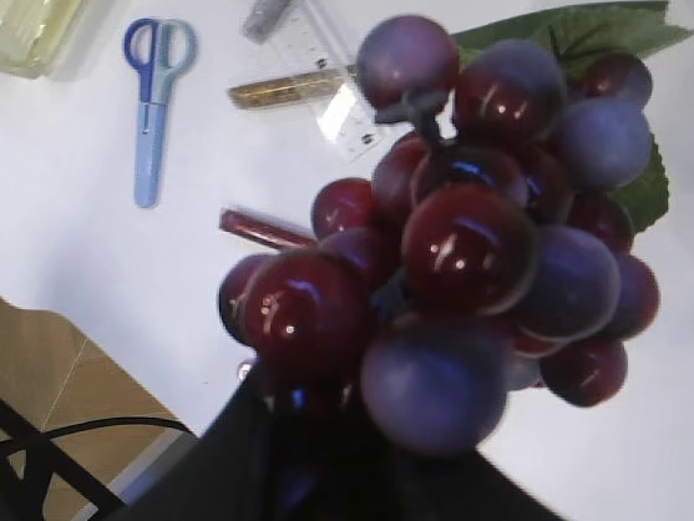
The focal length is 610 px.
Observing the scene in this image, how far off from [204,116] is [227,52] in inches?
1.65

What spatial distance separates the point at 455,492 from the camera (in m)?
0.074

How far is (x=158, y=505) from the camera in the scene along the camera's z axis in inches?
2.78

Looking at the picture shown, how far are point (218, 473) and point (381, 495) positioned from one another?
0.93 inches

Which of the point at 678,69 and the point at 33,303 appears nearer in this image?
the point at 678,69

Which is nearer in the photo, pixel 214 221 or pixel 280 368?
pixel 280 368

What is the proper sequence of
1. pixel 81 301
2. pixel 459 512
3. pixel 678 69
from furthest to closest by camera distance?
pixel 81 301, pixel 678 69, pixel 459 512

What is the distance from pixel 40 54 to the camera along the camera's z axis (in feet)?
1.384

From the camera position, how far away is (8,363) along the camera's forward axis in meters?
1.586

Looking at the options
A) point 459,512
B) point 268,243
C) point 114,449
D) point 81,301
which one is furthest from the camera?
point 114,449

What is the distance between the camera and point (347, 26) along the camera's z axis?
345 mm

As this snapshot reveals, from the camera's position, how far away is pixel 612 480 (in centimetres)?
30.5

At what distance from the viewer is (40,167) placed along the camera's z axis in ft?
1.467

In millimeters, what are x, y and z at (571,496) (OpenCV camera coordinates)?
(111, 117, 313)

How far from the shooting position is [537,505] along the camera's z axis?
0.071 metres

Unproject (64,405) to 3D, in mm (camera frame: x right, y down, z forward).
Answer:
(-692, 354, 1499)

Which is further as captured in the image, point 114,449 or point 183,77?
point 114,449

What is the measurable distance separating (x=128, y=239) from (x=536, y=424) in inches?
11.14

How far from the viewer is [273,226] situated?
364mm

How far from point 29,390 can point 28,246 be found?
4.212 feet

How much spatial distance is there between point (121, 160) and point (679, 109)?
13.17 inches

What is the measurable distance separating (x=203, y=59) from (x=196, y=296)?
15.2cm

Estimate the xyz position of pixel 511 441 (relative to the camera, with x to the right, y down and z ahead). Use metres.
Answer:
(0.085, 0.094, 0.323)
